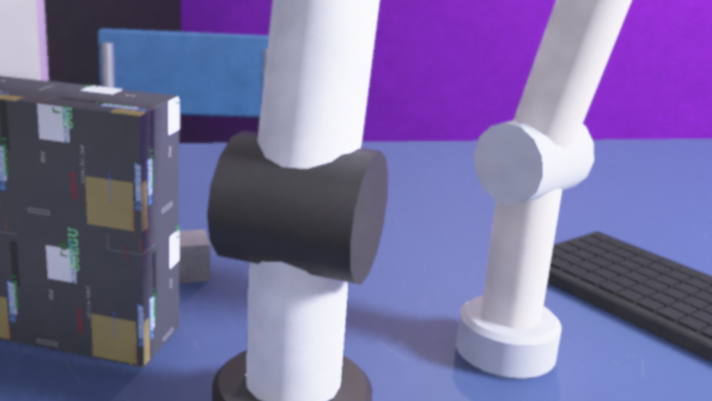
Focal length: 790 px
[request] Range to the keyboard at <711, 320>?
[a] 0.667 metres
[b] 1.049 metres
[c] 1.649 metres
[d] 0.424 metres
[reply] a
[request] how far behind the spot at <278, 395>, depth-wise, is the block at <194, 256>?
[a] 0.315 metres
[b] 0.216 metres
[reply] b
[request] Is distance camera to the box at <50, 212> smaller than 0.36 metres?
[a] No
[b] Yes
[reply] a
[request] Is the spot at <190, 259> or the spot at <336, 40> the nearer one?
[a] the spot at <336, 40>
[b] the spot at <190, 259>
[reply] a
[request] Which one is less deep in the scene, the spot at <559, 387> or the spot at <608, 12>?
[a] the spot at <608, 12>
[b] the spot at <559, 387>
[reply] a
[request] What's the as-the-crow-flies distance from the spot at <278, 395> to the keyboard at <711, 320>?
[a] 1.669 metres
[b] 0.806 metres
[c] 0.390 metres
[reply] c
